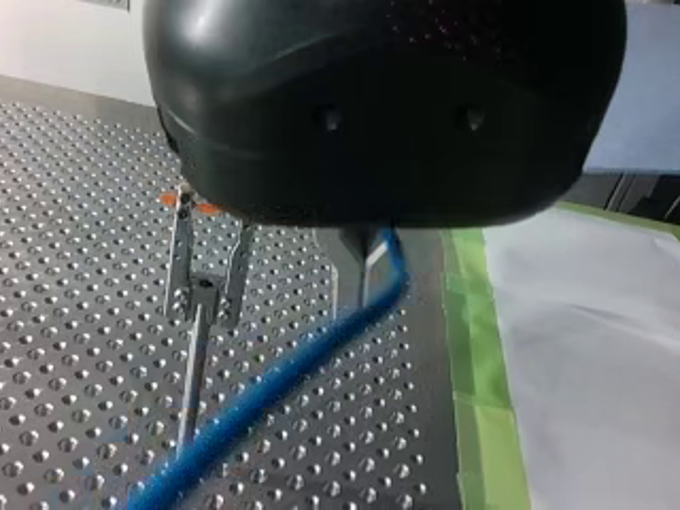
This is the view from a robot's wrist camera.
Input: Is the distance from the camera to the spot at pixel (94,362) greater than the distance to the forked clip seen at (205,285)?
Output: Yes
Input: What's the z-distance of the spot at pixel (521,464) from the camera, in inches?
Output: 15.4 in
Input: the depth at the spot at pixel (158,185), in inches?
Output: 22.4 in
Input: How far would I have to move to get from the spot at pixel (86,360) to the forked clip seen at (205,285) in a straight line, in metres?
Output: 0.151 m
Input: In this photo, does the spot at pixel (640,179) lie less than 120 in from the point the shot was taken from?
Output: Yes
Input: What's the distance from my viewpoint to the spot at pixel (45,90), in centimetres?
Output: 67.9 cm
